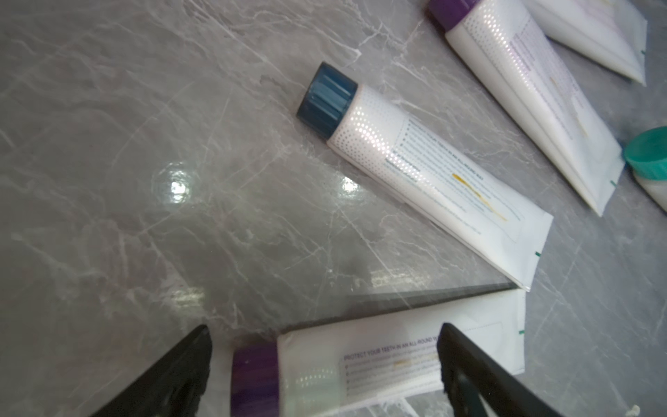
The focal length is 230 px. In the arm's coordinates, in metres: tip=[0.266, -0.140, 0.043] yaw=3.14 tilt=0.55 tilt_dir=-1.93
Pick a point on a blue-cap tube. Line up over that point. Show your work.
Blue-cap tube: pixel (415, 172)
Going straight down, the gripper lands at: (315, 309)
Offset right in the image ≈ 0.043 m
Offset up in the image ≈ 0.065 m
Image right, in the arm's axes = (cos(yaw), sin(yaw)) = (cos(3.14), sin(3.14)) = (-1.000, 0.002)
Image up, in the arm's axes = (-sin(yaw), cos(yaw)) = (-0.002, -1.000)
Move = offset right × image right + offset up × image up = 0.043 × (-1.000, 0.002) + 0.065 × (-0.002, -1.000) = (-0.043, -0.065) m
Target = tip + move = (0.266, -0.140) + (-0.043, -0.065) = (0.223, -0.205) m
Distance to move = √((-0.043)² + (-0.065)²) = 0.078 m
Lined up already (within 0.02 m)? 0.078 ≥ 0.02, so no
